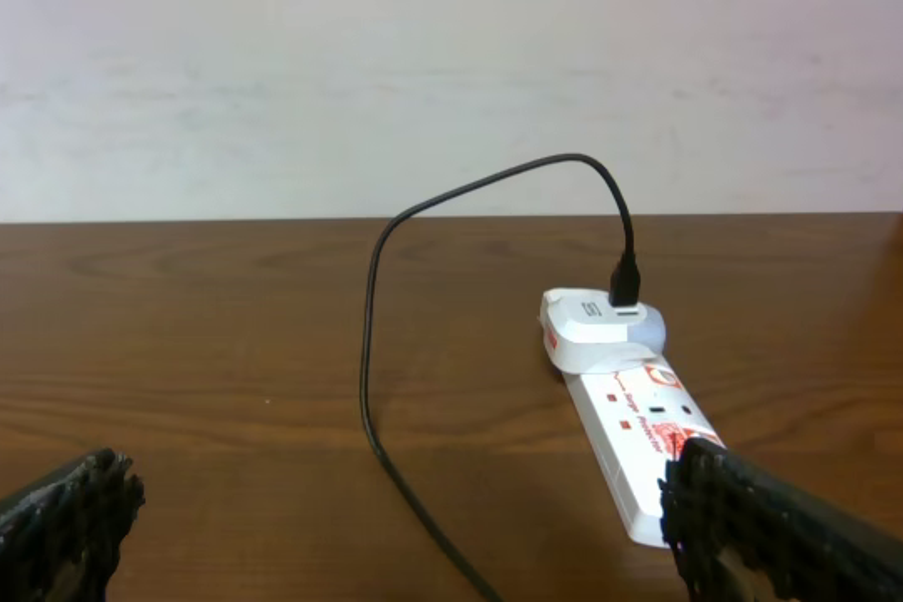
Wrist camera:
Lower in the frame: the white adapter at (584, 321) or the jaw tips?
The jaw tips.
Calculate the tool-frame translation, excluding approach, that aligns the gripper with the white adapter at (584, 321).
Right by 119 mm / down by 80 mm.
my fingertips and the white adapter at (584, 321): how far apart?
About 267 mm.
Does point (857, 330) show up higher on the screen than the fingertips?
Yes.
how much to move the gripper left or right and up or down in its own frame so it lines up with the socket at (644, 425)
Right by 138 mm / down by 113 mm.
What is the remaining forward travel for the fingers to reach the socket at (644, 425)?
About 167 mm.
